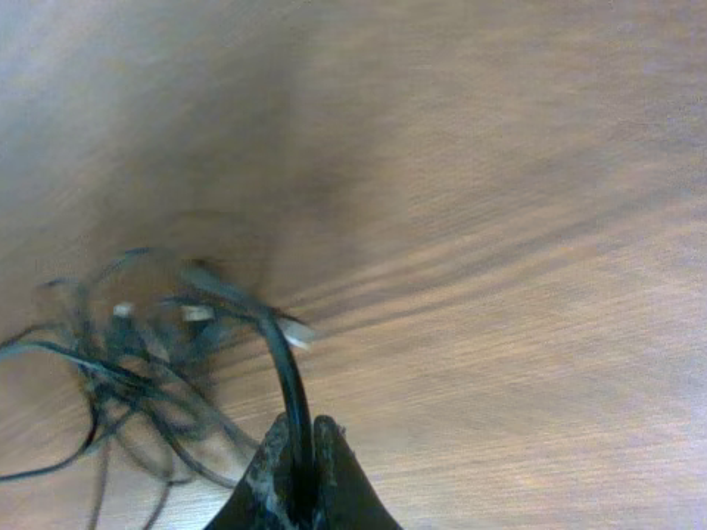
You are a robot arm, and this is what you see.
Euclidean the spot at (455, 22)–the spot at (289, 432) (inches)	7.8
camera-to-spot at (564, 439) distance (inches)	8.0
est. distance the spot at (155, 75) to the spot at (413, 136) (inches)	7.1
the spot at (498, 379) z-depth (inches)	8.4
camera range to the spot at (155, 75) (inches)	11.6
depth of the spot at (180, 283) (inches)	11.5
the spot at (289, 432) z distance from camera (inches)	3.2
the spot at (455, 22) depth estimate (inches)	8.5
